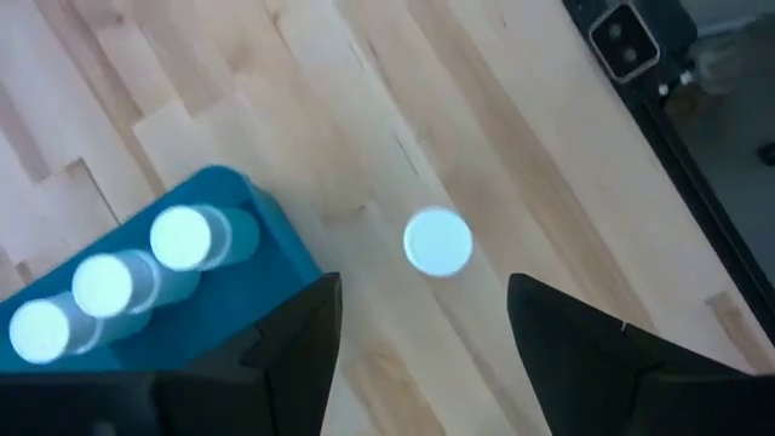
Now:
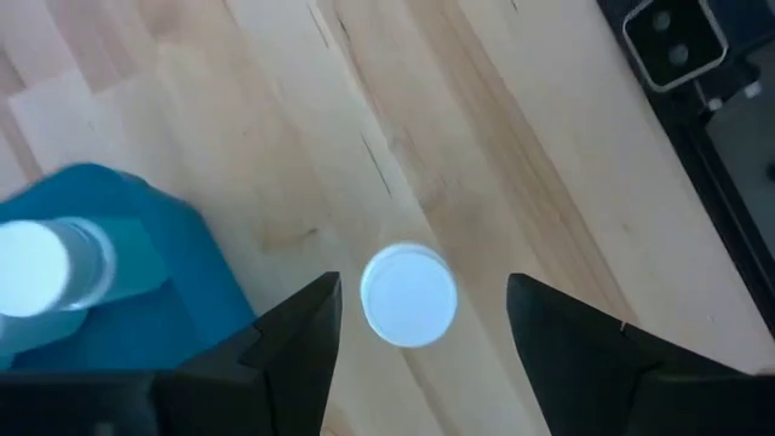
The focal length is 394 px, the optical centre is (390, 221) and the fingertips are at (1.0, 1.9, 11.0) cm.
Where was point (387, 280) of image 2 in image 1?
[423, 230]
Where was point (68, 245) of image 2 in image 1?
[210, 224]
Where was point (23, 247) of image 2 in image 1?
[182, 224]
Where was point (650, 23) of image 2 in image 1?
[608, 31]
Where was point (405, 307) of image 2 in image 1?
[436, 247]
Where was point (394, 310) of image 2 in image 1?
[429, 249]
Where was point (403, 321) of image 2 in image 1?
[435, 256]
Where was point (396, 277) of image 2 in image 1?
[430, 228]
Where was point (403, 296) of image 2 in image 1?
[435, 240]
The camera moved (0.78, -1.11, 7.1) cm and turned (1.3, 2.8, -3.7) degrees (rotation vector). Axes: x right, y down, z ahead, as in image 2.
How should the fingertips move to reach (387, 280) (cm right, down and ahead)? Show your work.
In image 1: (423, 230)
Lens distortion: small
With the camera's turn undone = (423, 230) rotated by (-1.3, -2.8, 3.7) degrees = (403, 240)
Parallax in y = 240 - 280 = -40 px
Pixels from centre = 240 - 221 = 19 px
Depth = (focal length * move down - pixels from centre * move ahead) / parallax = (394 * (-1.11) - 19 * 7.1) / (-40) = (-437.34 - 134.9) / (-40) = -572.24 / (-40) = 14.3 cm
Right of the camera = (x - centre x) * depth / focal length = (387 - 390) * 14.3 / 394 = -0.1 cm
Down from the camera = (y - centre y) * depth / focal length = (280 - 221) * 14.3 / 394 = 2.1 cm
From the fingertips = (right, down, depth) - fingertips = (-0.1, 2.1, 14.3) - (1.0, 1.9, 11.0) = (-1.1, 0.2, 3.3) cm
Between the fingers? no
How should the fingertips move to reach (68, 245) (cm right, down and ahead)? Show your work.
In image 1: (210, 224)
Lens distortion: small
With the camera's turn undone = (210, 224) rotated by (-1.3, -2.8, 3.7) degrees = (186, 221)
Parallax in x = 186 - 68 = 118 px
Pixels from centre = 186 - 390 = -204 px
Depth = (focal length * move right - pixels from centre * move ahead) / parallax = (394 * 0.78 - (-204) * 7.1) / 118 = (307.32 - (-1448.4)) / 118 = 1755.72 / 118 = 14.9 cm
Right of the camera: about -12.4 cm
Down from the camera: about 0.9 cm
From the fingertips = (right, down, depth) - fingertips = (-12.4, 0.9, 14.9) - (1.0, 1.9, 11.0) = (-13.4, -1.0, 3.9) cm
Between the fingers? no
